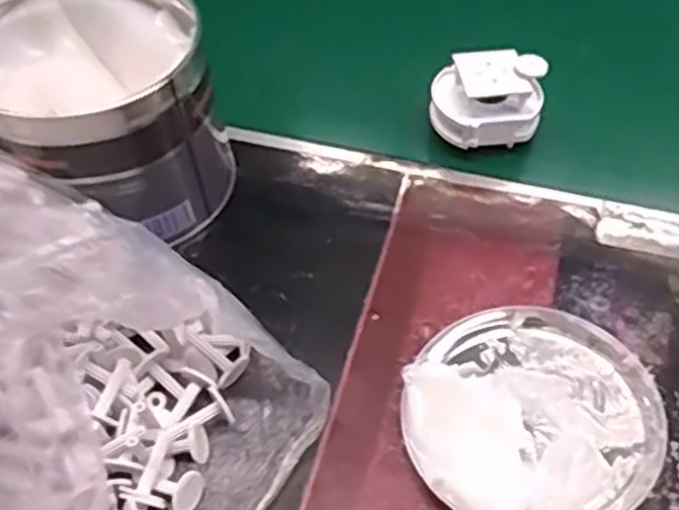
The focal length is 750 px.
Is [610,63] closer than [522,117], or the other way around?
[522,117]

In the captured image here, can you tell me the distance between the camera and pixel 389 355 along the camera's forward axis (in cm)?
39.9

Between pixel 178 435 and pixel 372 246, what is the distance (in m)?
0.162

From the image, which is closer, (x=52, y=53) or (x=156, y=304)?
(x=156, y=304)

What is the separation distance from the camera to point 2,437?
1.101 feet

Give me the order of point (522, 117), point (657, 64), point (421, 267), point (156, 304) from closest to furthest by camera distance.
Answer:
point (156, 304) → point (421, 267) → point (522, 117) → point (657, 64)

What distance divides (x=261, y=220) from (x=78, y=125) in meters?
0.124

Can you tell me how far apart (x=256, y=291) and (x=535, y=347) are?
16.0 cm

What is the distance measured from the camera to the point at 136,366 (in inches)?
15.07

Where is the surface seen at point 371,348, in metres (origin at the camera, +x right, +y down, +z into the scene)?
(0.018, 0.052, 0.402)

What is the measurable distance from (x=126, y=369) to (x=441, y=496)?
0.164 metres

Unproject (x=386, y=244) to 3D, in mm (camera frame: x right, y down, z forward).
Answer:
(29, -4, 451)

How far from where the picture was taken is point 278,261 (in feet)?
1.476

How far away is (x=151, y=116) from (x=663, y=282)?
293mm

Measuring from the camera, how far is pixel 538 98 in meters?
0.494

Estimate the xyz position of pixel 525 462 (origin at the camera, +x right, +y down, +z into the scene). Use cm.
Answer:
(9.0, 10.1, 34.6)

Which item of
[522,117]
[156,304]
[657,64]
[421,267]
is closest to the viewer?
[156,304]

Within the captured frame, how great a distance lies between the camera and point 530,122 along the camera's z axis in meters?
0.491

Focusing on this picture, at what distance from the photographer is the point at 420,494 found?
34.8cm

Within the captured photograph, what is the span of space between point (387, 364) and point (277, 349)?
0.067 meters

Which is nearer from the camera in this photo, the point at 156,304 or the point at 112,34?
the point at 156,304

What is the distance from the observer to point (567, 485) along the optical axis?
34.3 cm

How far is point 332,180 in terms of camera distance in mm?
491
